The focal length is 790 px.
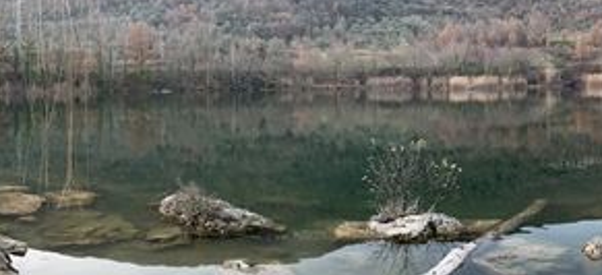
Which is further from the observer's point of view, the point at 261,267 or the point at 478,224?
the point at 478,224

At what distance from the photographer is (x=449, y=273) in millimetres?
12004

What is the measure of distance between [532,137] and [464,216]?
1976 centimetres

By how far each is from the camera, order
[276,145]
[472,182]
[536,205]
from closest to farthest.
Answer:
[536,205] → [472,182] → [276,145]

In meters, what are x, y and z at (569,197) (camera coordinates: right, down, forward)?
(6.75, 1.50, 19.26)

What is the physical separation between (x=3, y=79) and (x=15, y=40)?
358 cm

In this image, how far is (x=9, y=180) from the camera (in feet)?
76.1

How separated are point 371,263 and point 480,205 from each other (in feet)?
19.6

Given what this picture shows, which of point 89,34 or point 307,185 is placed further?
point 89,34

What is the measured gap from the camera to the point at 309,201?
1986 centimetres

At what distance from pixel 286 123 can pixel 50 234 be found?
1317 inches

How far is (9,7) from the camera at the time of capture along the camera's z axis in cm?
6762

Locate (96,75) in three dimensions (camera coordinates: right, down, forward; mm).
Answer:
(-19275, -5769, 76490)

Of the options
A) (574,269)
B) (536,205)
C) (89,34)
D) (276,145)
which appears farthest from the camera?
(89,34)

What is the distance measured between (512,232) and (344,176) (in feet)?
31.4

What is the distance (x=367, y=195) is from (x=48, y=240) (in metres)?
8.33

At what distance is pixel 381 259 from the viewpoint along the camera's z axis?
13.6 meters

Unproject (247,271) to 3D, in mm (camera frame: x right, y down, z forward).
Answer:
(-850, 2145, 12469)

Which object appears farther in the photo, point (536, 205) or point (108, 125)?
point (108, 125)

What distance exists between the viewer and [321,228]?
16271 millimetres

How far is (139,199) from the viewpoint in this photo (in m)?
20.1

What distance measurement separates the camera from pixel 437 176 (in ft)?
70.0

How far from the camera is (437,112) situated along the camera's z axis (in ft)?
186
